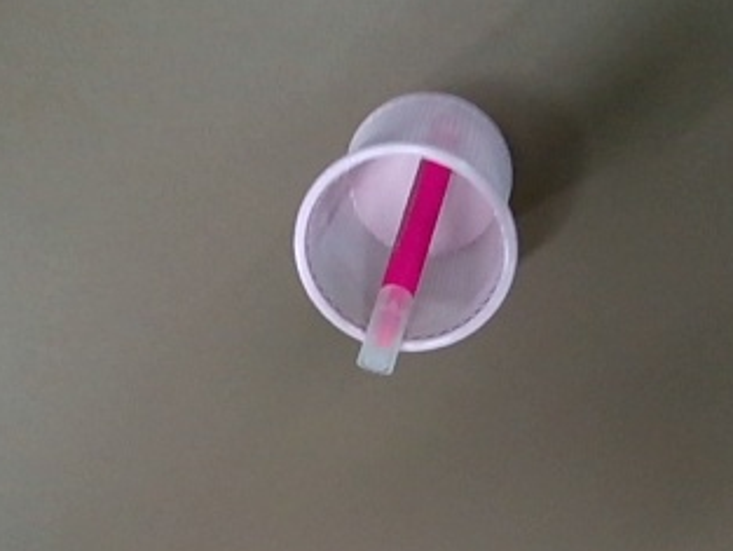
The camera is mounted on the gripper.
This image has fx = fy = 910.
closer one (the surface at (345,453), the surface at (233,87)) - the surface at (233,87)
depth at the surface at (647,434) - 49.6 cm
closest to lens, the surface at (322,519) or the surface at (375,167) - the surface at (375,167)
